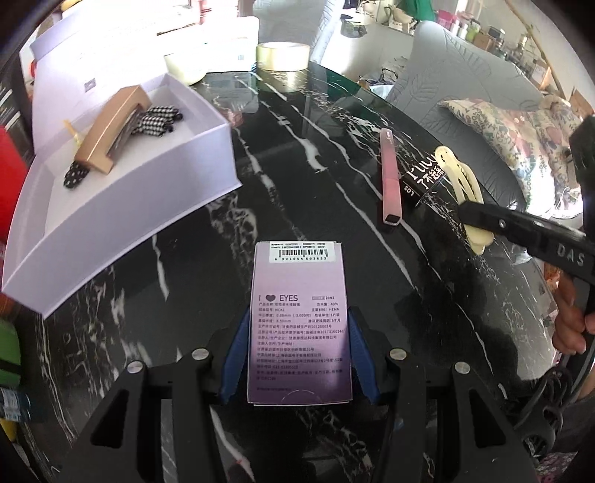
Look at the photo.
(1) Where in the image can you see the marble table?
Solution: (297, 156)
